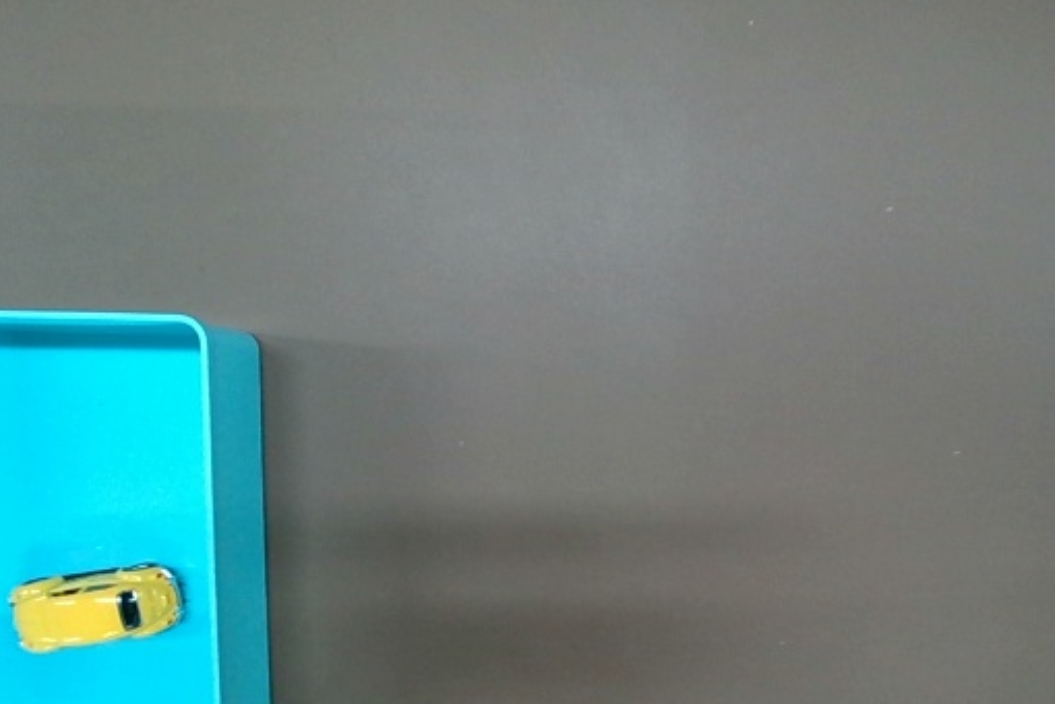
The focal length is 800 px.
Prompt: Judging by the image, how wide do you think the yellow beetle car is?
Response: ~4.7 centimeters

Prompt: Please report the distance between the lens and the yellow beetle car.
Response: ~52.1 centimeters

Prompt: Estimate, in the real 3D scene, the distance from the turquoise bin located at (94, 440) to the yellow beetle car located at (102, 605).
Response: ~11.1 centimeters

